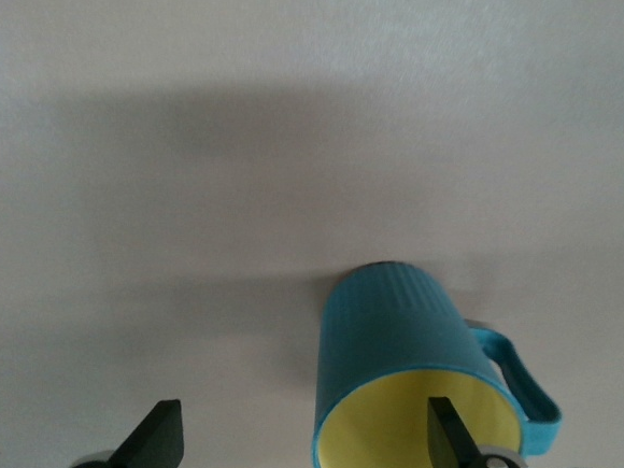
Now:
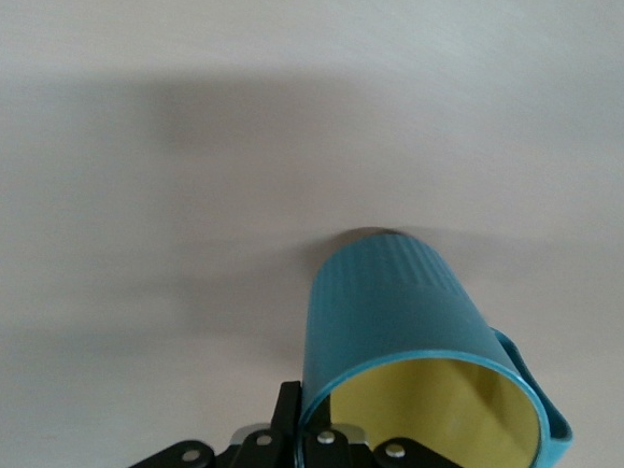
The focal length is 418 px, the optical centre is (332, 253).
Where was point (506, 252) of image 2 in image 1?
[408, 254]
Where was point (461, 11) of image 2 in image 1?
[326, 24]
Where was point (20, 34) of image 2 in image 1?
out of view
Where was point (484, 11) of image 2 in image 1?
[349, 23]
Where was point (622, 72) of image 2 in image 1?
[494, 73]
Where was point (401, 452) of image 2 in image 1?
on the gripper
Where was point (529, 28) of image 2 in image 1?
[396, 36]
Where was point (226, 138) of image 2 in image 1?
[119, 160]
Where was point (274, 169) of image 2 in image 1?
[169, 187]
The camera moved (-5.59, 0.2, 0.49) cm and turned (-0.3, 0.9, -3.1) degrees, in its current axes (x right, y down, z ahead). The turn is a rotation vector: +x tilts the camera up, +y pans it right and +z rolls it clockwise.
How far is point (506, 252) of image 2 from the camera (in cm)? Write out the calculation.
In image 1: (408, 254)
Lens distortion: small
Corrected for the turn = (408, 254) rotated by (0.3, -0.9, 3.1) degrees = (401, 256)
Disparity in x = 401 - 506 = -105 px
Pixels from centre = 401 - 332 = 69 px
Depth = (focal length · move right - pixels from centre · move ahead) / disparity = (418 · (-5.59) - 69 · 0.49) / (-105) = (-2336.62 - 33.81) / (-105) = -2370.43 / (-105) = 22.6 cm
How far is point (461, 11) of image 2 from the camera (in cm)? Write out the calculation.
In image 1: (326, 24)
Lens distortion: small
Corrected for the turn = (326, 24) rotated by (0.3, -0.9, 3.1) degrees = (332, 21)
Disparity in x = 332 - 461 = -129 px
Pixels from centre = 332 - 332 = 0 px
Depth = (focal length · move right - pixels from centre · move ahead) / disparity = (418 · (-5.59) - 0 · 0.49) / (-129) = (-2336.62 - 0) / (-129) = -2336.62 / (-129) = 18.1 cm
